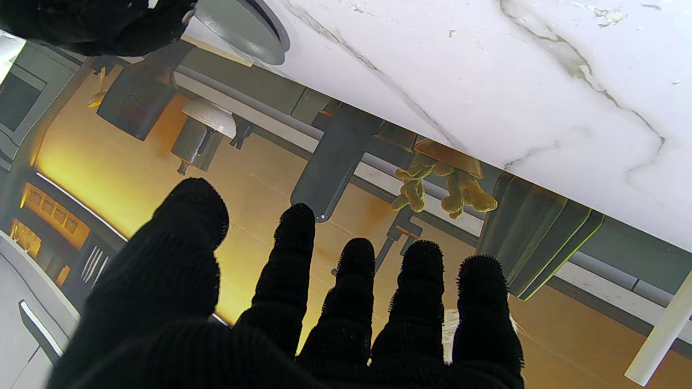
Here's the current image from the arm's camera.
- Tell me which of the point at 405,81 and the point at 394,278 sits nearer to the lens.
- the point at 405,81
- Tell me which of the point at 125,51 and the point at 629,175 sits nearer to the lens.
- the point at 125,51
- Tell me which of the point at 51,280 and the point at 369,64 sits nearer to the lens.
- the point at 369,64
